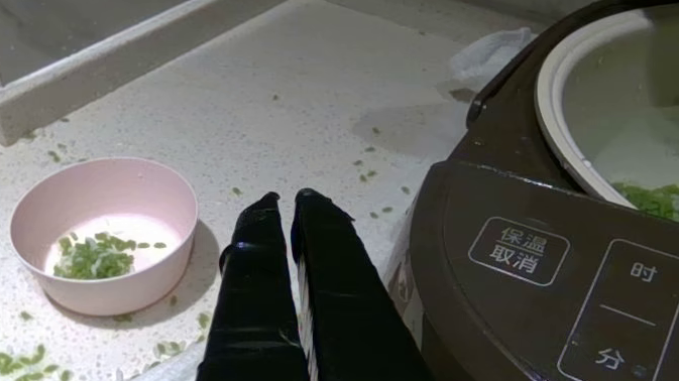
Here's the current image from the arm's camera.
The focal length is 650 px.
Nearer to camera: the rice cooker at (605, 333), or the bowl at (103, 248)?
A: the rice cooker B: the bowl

A

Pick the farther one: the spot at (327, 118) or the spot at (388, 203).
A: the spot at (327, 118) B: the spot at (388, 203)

A

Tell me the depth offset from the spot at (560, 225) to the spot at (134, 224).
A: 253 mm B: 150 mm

A

